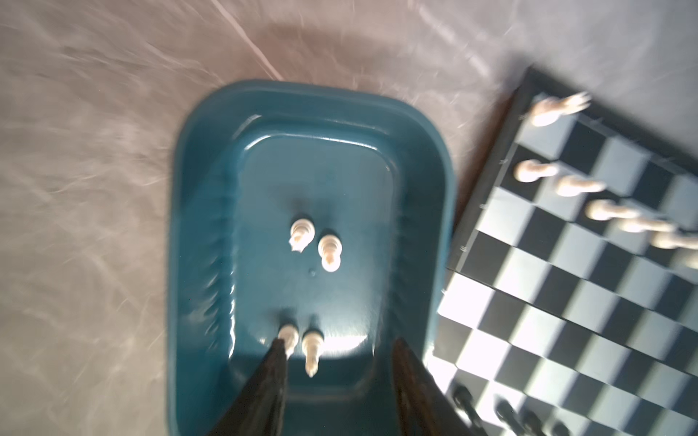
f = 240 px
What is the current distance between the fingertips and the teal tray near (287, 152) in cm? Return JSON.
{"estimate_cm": 14.9}

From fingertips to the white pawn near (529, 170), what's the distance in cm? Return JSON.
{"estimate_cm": 19.3}

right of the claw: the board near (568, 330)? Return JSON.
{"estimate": true}

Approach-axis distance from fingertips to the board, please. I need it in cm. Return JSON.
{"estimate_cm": 8.5}

